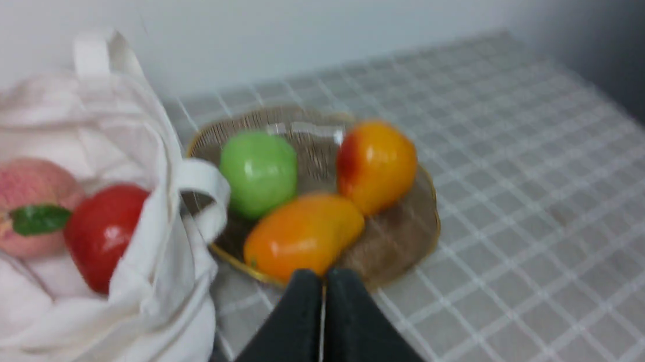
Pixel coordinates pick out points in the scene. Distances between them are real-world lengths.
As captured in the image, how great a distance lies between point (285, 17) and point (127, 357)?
0.44m

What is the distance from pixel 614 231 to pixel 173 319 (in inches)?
19.45

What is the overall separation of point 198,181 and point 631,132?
0.70m

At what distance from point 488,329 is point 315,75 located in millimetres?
420

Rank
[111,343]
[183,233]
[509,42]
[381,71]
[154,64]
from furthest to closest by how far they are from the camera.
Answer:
1. [509,42]
2. [381,71]
3. [154,64]
4. [183,233]
5. [111,343]

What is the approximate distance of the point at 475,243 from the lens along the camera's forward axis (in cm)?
54.1

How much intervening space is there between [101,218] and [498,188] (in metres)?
0.44

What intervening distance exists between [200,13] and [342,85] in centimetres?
23.4

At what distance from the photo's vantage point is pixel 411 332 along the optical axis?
44.2 centimetres

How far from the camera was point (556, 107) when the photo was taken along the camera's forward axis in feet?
2.66

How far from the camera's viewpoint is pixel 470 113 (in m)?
0.74

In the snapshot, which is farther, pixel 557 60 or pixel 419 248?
pixel 557 60

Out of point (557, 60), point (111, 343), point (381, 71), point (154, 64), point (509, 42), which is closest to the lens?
point (111, 343)

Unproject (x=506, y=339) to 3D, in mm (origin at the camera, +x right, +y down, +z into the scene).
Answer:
(157, 136, 456)

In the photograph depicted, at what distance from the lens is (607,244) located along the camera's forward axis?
58.2cm

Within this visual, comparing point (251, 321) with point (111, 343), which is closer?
point (111, 343)

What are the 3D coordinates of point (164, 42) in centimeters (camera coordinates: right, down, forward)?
(-16.9, -14.9, 56.3)

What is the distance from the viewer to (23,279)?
38.5 cm

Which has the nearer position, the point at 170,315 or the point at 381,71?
the point at 170,315

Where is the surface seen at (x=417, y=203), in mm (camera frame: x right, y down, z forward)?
(95, 22, 526)

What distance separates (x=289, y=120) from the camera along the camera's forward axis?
1.903 ft

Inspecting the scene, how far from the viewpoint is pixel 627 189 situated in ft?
2.22

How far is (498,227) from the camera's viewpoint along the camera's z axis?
22.35 inches
